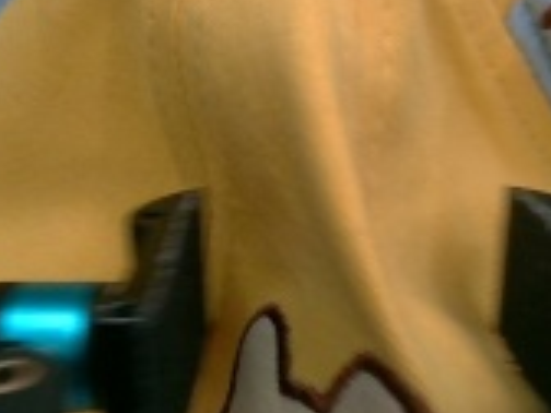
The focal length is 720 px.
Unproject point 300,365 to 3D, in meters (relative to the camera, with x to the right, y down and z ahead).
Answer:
(0.003, 0.020, 0.091)

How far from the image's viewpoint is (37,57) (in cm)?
11.4

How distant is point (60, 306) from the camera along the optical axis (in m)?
0.072

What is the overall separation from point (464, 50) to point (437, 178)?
0.068 feet

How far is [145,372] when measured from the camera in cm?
7.0

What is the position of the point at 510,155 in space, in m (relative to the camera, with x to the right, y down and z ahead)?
(0.038, -0.008, 0.114)

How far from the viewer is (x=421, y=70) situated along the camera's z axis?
10.2 centimetres

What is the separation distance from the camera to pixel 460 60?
0.108 m

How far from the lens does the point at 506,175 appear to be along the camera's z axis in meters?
0.109

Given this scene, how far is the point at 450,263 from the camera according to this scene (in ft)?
0.310

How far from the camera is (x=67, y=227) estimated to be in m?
0.105
